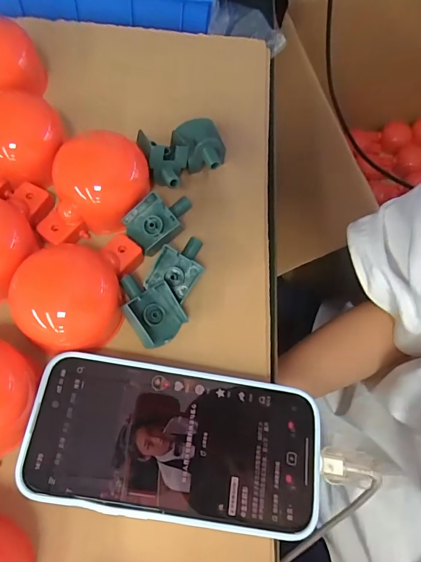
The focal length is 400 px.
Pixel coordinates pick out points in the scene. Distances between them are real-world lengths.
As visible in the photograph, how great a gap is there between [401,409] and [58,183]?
32.7cm

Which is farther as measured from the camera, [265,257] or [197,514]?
[265,257]

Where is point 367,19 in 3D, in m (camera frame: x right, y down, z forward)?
(0.225, -0.378, 0.635)

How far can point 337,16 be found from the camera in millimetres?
619

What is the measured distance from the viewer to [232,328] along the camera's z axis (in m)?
0.24

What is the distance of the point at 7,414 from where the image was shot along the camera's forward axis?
0.618 ft

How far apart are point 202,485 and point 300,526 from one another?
0.168ft

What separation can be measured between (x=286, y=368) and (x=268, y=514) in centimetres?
18.8

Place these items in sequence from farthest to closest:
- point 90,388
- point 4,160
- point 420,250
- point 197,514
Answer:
point 420,250 → point 4,160 → point 90,388 → point 197,514

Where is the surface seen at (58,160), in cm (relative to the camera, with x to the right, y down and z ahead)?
(-10.0, -7.5, 25.5)

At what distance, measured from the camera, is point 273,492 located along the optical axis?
194mm

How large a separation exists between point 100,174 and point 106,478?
178 mm

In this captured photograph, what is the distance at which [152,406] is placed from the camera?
20.4cm

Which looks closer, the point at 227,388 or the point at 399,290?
the point at 227,388

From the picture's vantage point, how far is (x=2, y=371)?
196 mm

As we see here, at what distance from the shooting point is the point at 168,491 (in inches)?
7.33

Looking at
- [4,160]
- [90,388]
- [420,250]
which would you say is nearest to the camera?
[90,388]

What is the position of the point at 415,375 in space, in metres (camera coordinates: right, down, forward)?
(0.151, 0.073, 0.302)

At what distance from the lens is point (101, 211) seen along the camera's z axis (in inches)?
9.79

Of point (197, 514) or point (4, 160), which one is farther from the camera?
point (4, 160)

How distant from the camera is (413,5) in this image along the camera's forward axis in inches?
25.03

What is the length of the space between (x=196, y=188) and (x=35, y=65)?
152 millimetres

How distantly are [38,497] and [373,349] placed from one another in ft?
0.96
